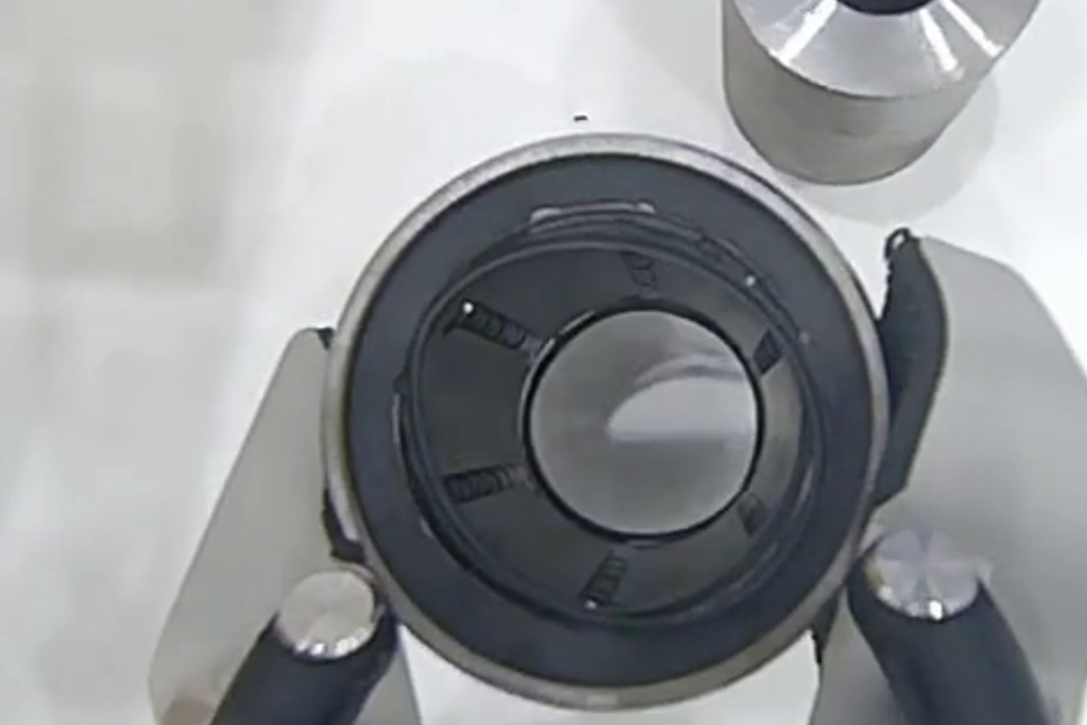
The black-faced round bearing: how wide, in centimetres? -> It measures about 5.0 cm.
